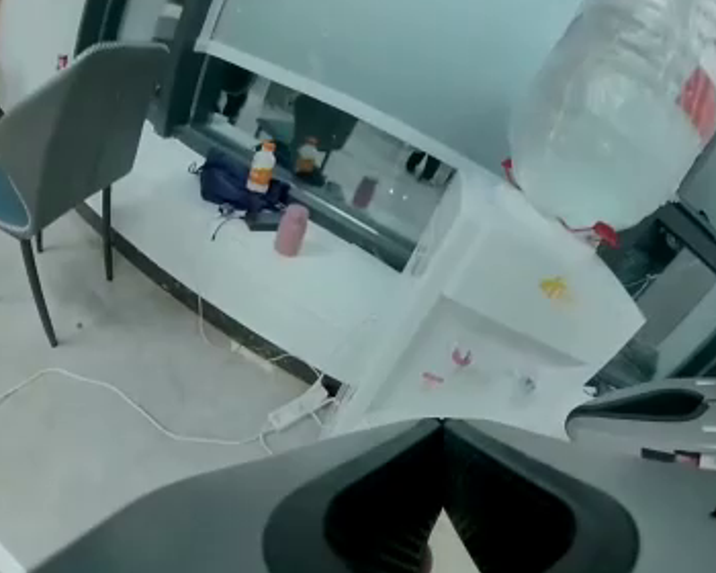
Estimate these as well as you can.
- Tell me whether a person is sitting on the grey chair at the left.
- No, the chair is empty.
- What's the depth to the spot at (438, 185), in cm? Tell me briefly.
- Depth: 103.8 cm.
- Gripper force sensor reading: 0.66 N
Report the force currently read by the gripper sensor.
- The gripper force sensor reads 0.66 N.
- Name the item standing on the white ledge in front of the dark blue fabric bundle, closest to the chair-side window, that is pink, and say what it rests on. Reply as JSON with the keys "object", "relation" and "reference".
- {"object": "pink cylindrical item", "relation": "on", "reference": "white ledge"}
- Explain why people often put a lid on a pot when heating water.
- A lid keeps heat and steam in, so the water boils sooner.
- please estimate depth for the spot at (577, 434)
Report lengths in cm. Tell me briefly.
- It's roughly 15.1 cm from the lens.
- Out of the spot at pixel (514, 307) and the spot at (211, 344), which is closer in? Tell me briefly.
- Looks like the spot at pixel (514, 307).
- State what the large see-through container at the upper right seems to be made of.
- It seems to be made of clear plastic.
